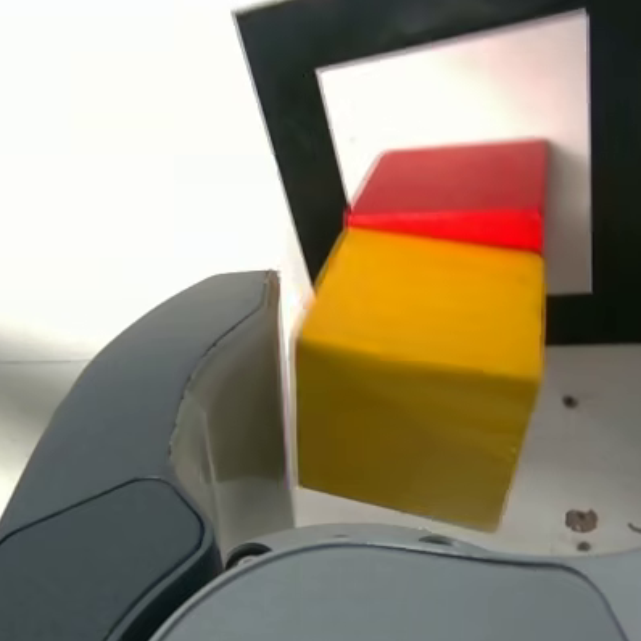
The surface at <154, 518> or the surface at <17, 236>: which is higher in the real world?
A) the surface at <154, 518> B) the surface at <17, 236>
A) the surface at <154, 518>
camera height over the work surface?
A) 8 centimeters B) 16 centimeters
B) 16 centimeters
